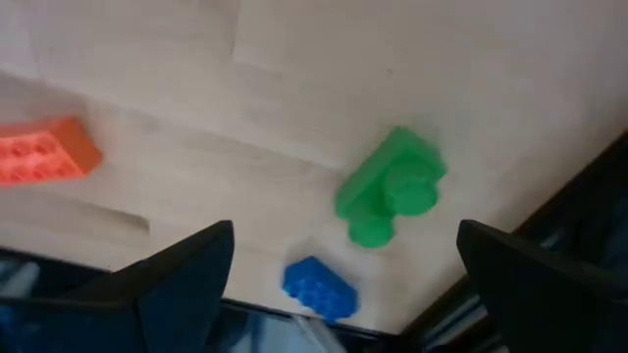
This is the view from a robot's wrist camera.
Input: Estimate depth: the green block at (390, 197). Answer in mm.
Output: 159 millimetres
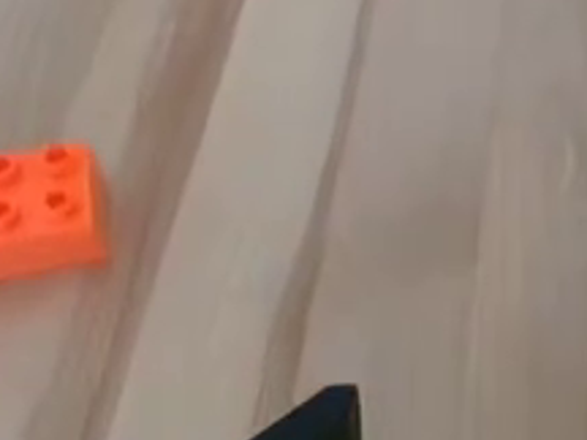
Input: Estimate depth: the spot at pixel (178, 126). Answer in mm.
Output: 291 millimetres
